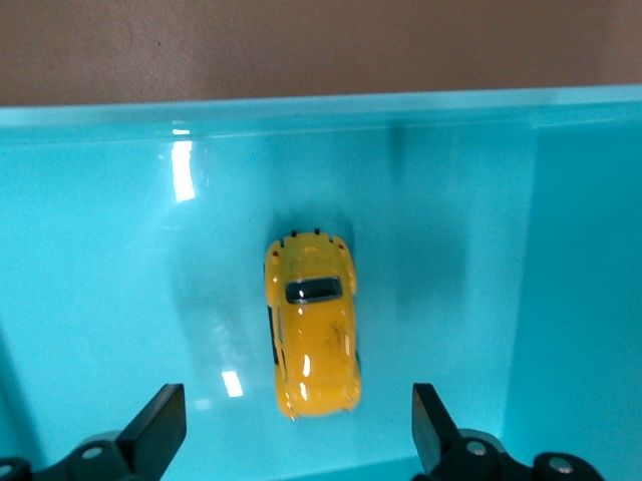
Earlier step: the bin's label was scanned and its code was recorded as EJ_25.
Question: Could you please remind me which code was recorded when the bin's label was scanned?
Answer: The recorded code was EJ_25.

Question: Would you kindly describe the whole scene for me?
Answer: A yellow toy car sits on the floor of a glossy turquoise bin, with bright reflections on the plastic. Two black gripper fingers reach in from the bottom edge of the photo, and a plain brown surface is visible beyond the bin at the top.

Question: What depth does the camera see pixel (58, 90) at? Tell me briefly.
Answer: About 16.5 centimeters.

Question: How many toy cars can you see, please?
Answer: There is one toy car.

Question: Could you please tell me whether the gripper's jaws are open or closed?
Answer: The gripper's jaws are open.

